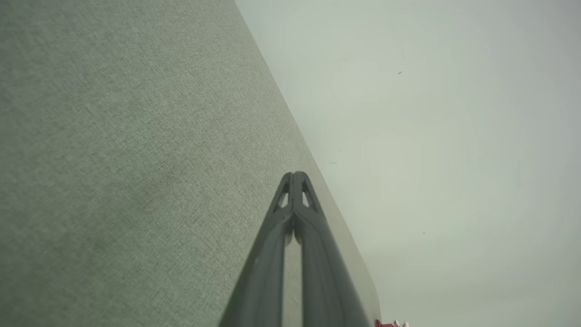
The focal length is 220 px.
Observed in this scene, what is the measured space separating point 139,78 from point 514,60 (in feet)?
2.30

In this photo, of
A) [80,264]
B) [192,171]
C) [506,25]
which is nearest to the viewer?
[80,264]

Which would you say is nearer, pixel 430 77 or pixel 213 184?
pixel 213 184

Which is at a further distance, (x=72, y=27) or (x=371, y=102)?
(x=371, y=102)

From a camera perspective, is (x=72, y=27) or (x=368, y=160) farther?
(x=368, y=160)

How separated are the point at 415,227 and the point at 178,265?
72.6 cm

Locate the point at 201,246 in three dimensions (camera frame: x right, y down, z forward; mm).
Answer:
(-73, 59, 177)

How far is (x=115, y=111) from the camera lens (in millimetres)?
148

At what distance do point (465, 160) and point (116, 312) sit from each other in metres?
0.77

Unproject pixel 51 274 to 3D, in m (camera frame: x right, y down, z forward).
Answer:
(-0.118, 0.050, 0.101)

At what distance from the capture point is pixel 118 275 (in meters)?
0.13

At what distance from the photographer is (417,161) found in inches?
24.81

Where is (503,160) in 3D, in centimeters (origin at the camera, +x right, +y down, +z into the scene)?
(58.7, -3.7, 59.1)

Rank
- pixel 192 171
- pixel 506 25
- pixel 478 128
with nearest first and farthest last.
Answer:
pixel 192 171, pixel 506 25, pixel 478 128

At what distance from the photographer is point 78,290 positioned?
0.355ft

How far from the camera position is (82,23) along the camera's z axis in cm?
14.4

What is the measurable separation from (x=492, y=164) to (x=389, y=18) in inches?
19.14

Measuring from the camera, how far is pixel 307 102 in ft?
1.97

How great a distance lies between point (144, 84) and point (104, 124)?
0.05 meters

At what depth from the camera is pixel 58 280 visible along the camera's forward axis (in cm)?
10.3

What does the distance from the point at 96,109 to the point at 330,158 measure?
1.890ft

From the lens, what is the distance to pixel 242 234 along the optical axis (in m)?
0.22

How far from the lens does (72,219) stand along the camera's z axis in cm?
11.4
